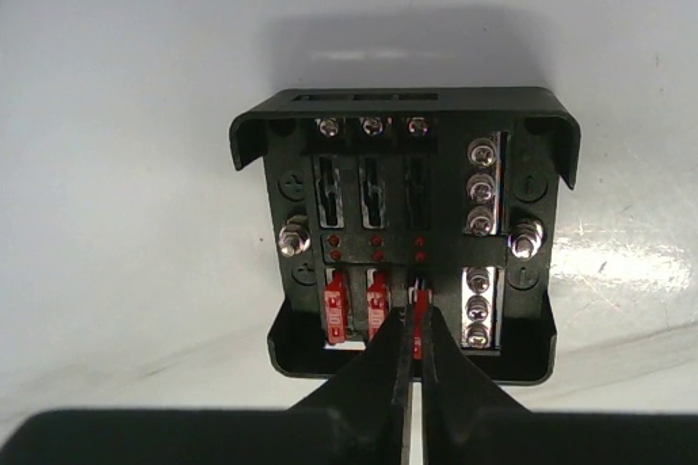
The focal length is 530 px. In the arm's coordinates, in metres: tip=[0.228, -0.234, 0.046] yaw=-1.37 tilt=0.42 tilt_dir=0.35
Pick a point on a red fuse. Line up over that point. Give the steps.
Red fuse: at (334, 293)
Going straight down, the gripper lands at: (400, 287)
Gap right in the picture ~ -0.021 m
Gap up in the picture ~ -0.001 m
Picture right, in the arm's axes = (cos(yaw), sin(yaw)) = (cos(-1.37), sin(-1.37)) = (0.199, -0.980)
Picture up, in the arm's axes = (-sin(yaw), cos(yaw)) = (0.980, 0.199)
Move = gap right * picture right + gap up * picture up = -0.021 * (0.199, -0.980) + (-0.001) * (0.980, 0.199) = (-0.005, 0.020) m
New position = tip + move = (0.228, -0.234) + (-0.005, 0.020) = (0.223, -0.214) m
Length of the move = sqrt((-0.005)**2 + 0.020**2) = 0.021 m
Already lined up (within 0.02 m)? 0.021 >= 0.02, so no
